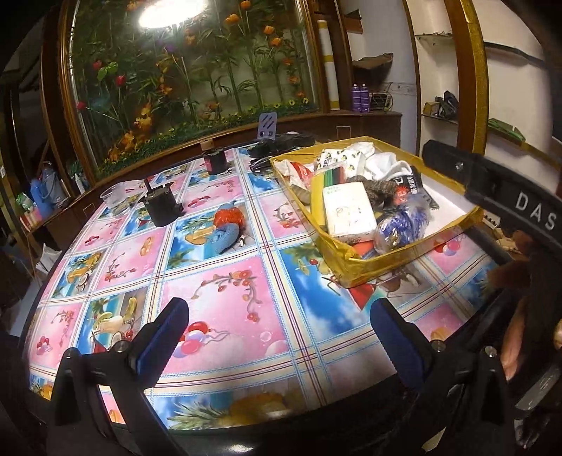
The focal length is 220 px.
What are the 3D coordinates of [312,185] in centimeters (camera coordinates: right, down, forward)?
(4.2, -6.5, 27.1)

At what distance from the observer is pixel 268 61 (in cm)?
115.0

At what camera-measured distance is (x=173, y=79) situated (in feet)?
3.325

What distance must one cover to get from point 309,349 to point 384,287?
94 millimetres

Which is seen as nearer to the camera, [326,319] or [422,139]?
[326,319]

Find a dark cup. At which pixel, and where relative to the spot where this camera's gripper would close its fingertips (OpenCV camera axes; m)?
[162, 207], offset (-0.208, -0.086, 0.210)

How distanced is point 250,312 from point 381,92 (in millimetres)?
1861

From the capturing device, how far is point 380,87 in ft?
4.318

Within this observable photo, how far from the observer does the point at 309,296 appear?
19.9cm

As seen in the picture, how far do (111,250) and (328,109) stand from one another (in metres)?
1.595

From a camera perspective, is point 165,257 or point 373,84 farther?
point 373,84

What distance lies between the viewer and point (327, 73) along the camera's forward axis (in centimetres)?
129.6

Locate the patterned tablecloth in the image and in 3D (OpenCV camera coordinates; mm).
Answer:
(224, 280), at (-61, 50, 232)

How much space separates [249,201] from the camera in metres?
0.372

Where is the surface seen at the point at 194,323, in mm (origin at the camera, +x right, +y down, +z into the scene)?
(-85, 87, 190)

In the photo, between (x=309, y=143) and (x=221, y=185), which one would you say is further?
(x=309, y=143)

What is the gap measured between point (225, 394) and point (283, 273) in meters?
0.137

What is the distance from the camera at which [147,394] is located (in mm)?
126

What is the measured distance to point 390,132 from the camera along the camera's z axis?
4.567 ft
